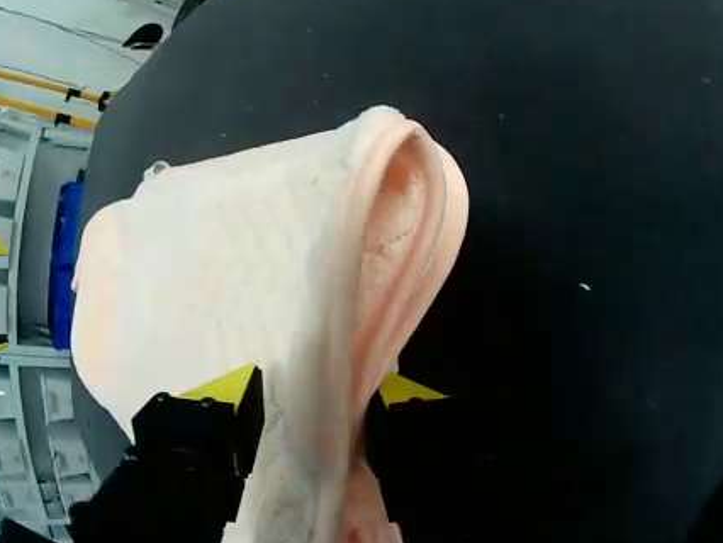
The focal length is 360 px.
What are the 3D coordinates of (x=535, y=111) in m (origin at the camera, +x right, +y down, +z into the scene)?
(0.058, -0.050, 0.098)

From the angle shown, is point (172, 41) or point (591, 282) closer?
point (591, 282)

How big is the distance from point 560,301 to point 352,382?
0.212 ft

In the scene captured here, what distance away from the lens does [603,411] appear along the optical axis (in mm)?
82

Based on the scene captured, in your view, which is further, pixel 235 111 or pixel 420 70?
pixel 235 111

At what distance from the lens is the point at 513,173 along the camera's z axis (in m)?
0.104

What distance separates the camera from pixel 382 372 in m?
0.096

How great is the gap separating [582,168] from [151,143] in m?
0.352

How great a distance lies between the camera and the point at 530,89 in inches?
3.88

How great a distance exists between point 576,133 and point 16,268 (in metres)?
1.892

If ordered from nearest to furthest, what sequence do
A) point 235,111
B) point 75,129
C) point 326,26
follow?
point 326,26
point 235,111
point 75,129

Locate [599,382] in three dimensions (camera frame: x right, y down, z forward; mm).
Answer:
(70, 33, 83)

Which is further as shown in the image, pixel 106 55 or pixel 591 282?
pixel 106 55

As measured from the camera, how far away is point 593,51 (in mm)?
83

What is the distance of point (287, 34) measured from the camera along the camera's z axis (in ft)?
0.586

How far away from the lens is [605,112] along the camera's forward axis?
0.083 metres

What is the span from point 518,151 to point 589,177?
0.025m

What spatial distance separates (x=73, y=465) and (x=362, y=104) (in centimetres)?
222.5

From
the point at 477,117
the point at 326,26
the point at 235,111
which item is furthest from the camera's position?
the point at 235,111

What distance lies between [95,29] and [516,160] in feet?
7.802

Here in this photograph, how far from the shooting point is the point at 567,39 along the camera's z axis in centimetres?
8.8

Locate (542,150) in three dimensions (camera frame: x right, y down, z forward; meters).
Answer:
(0.058, -0.036, 0.097)

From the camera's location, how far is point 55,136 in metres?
1.176
